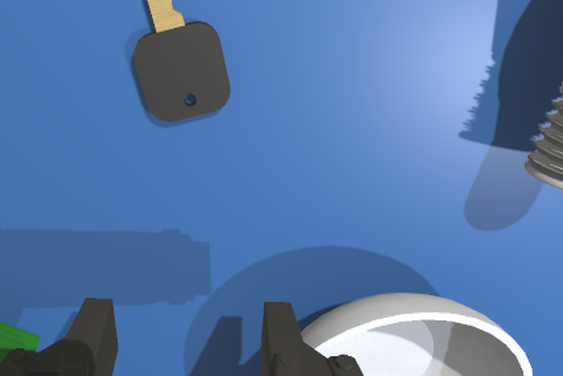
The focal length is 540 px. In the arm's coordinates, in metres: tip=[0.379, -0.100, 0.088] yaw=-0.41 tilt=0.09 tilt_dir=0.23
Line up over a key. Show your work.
Key: pixel (177, 53)
Going straight down, the gripper lands at: (188, 274)
Offset right in the picture ≈ -0.002 m
Offset up in the picture ≈ 0.079 m
Picture right, in the arm's axes = (cos(yaw), sin(yaw)) = (cos(-0.41), sin(-0.41)) = (0.917, -0.399)
Picture up, in the arm's axes = (-sin(yaw), cos(yaw)) = (0.399, 0.917)
Move = offset right × picture right + offset up × picture up = -0.002 × (0.917, -0.399) + 0.079 × (0.399, 0.917) = (0.030, 0.073) m
New position = tip + move = (0.379, -0.100) + (0.030, 0.073) = (0.409, -0.027) m
Distance to move = √(0.030² + 0.073²) = 0.079 m
Lined up before the move (within 0.02 m)? 0.079 ≥ 0.02, so no
